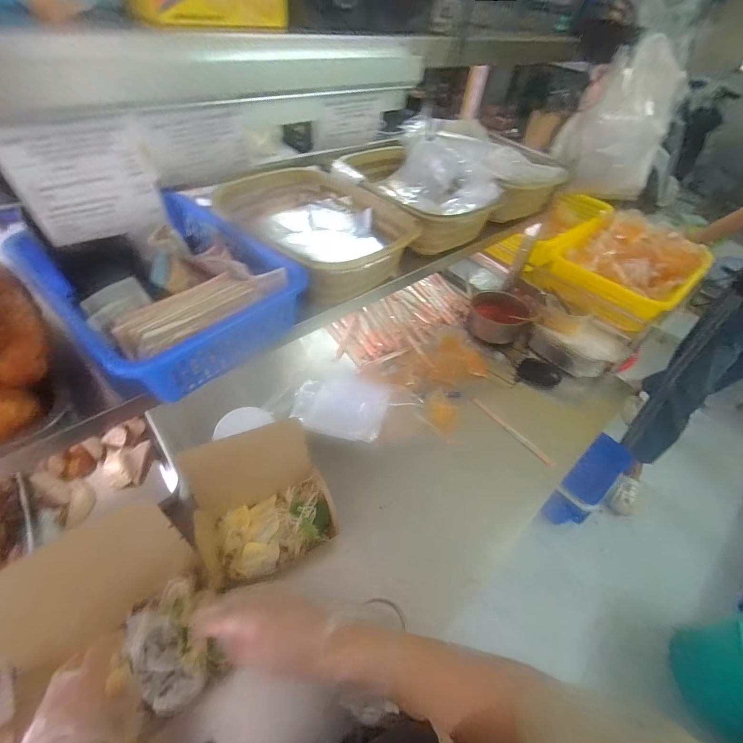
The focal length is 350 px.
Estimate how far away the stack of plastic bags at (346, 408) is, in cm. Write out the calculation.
Endpoints: (291, 408), (388, 408)
Physical span ~ 20.5 cm
Apparent span = 388 - 291 = 97 px
Distance = focal length * physical span / apparent span = 350 * 20.5 / 97 = 74.0 cm
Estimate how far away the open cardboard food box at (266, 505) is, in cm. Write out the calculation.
Endpoints: (236, 434), (280, 575)
Physical span ~ 23.4 cm
Apparent span = sqrt((280 - 236)**2 + (575 - 434)**2) = 148 px
Distance = focal length * physical span / apparent span = 350 * 23.4 / 148 = 55.3 cm
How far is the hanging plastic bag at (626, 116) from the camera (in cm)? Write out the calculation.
Endpoints: (655, 33), (587, 194)
Physical span ~ 33.9 cm
Apparent span = sqrt((655 - 587)**2 + (194 - 33)**2) = 175 px
Distance = focal length * physical span / apparent span = 350 * 33.9 / 175 = 67.8 cm
